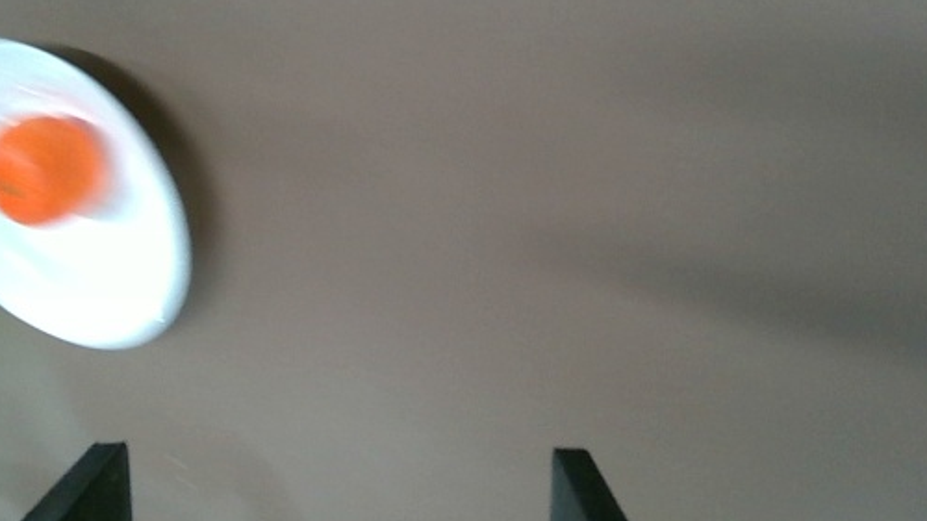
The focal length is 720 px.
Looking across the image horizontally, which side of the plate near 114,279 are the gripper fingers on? right
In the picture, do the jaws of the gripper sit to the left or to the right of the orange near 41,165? right
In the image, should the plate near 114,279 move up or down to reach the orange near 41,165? up
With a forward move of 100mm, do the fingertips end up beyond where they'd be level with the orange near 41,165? no
